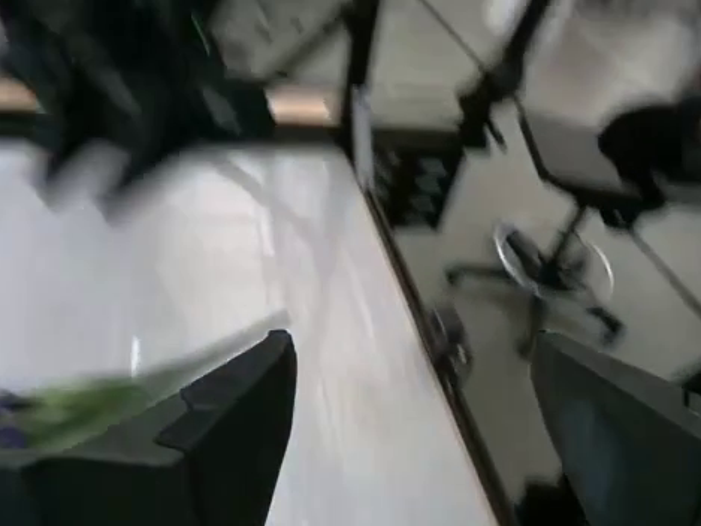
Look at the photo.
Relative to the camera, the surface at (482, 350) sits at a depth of 1668 mm.
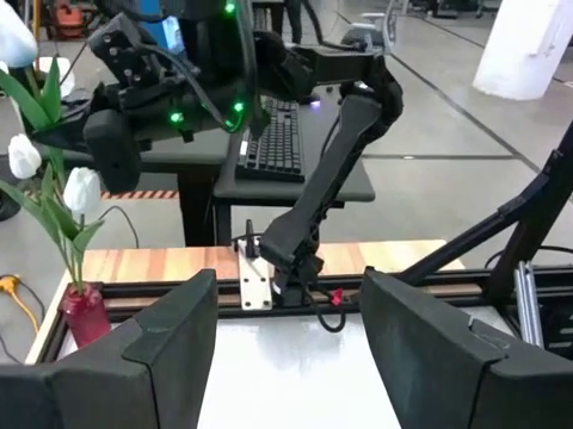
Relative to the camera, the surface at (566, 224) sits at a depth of 2369 mm.
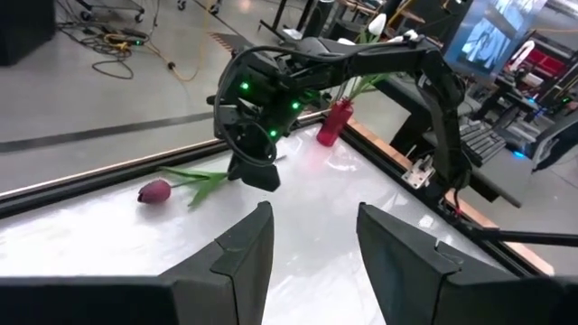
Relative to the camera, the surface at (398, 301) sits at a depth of 75 mm.
